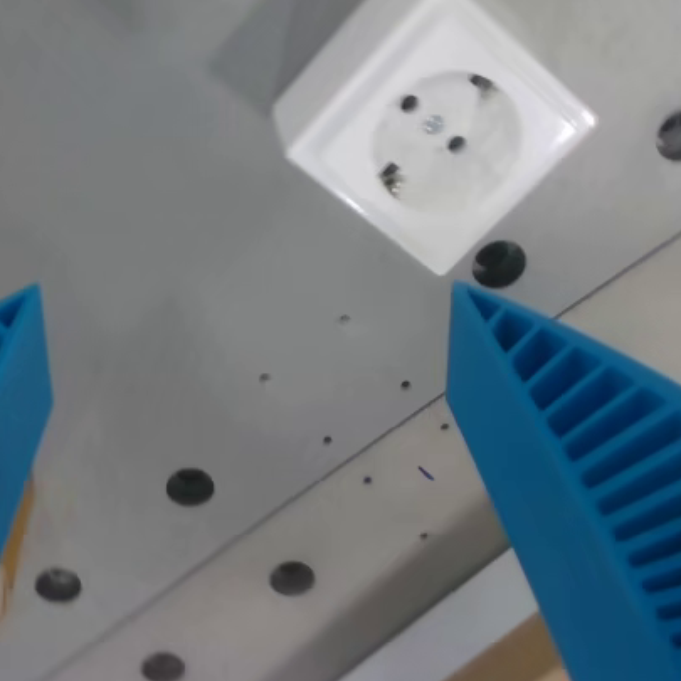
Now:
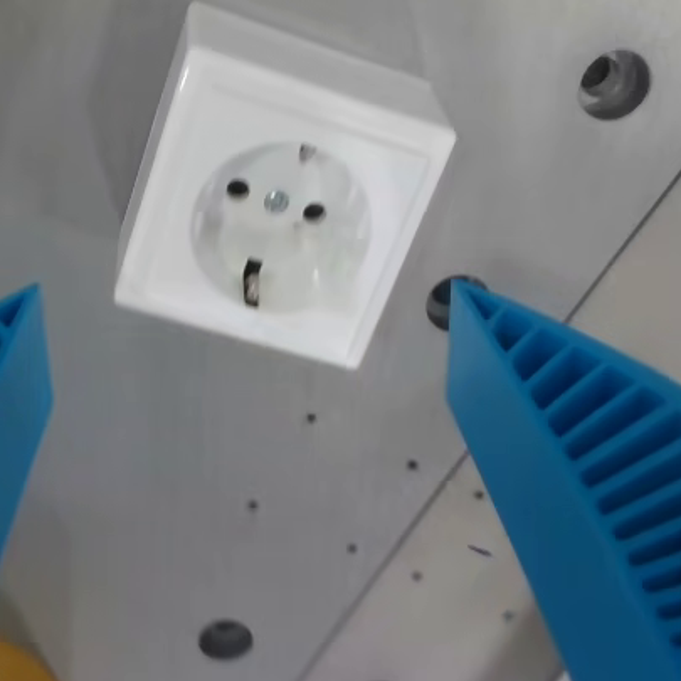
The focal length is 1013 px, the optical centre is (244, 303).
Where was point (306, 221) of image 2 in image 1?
[448, 148]
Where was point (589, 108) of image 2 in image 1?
[658, 145]
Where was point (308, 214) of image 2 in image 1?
[451, 143]
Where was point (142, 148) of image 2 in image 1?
[318, 45]
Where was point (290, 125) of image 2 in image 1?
[493, 67]
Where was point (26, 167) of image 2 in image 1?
[219, 24]
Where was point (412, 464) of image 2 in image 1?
[406, 385]
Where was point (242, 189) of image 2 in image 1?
[412, 104]
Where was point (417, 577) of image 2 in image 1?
[367, 481]
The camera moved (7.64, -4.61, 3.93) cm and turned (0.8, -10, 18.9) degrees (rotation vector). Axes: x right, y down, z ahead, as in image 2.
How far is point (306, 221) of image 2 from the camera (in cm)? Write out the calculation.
Match in image 1: (448, 148)
Lens distortion: small
Without the rotation = (448, 148) rotated by (-0.8, 10, -18.9) degrees = (573, 65)
Shift in x = 573 - 306 = 267 px
Pixels from centre = 573 - 244 = 329 px
Depth = (focal length * move right - pixels from centre * move ahead) / shift = (1013 * 7.64 - 329 * 3.93) / 267 = (7739.32 - 1292.97) / 267 = 6446.35 / 267 = 24.1 cm
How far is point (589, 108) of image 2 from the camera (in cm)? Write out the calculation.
Match in image 1: (658, 145)
Lens distortion: small
Without the rotation = (658, 145) rotated by (-0.8, 10, -18.9) degrees = (797, -20)
Shift in x = 797 - 589 = 208 px
Pixels from centre = 797 - 244 = 553 px
Depth = (focal length * move right - pixels from centre * move ahead) / shift = (1013 * 7.64 - 553 * 3.93) / 208 = (7739.32 - 2173.29) / 208 = 5566.03 / 208 = 26.8 cm
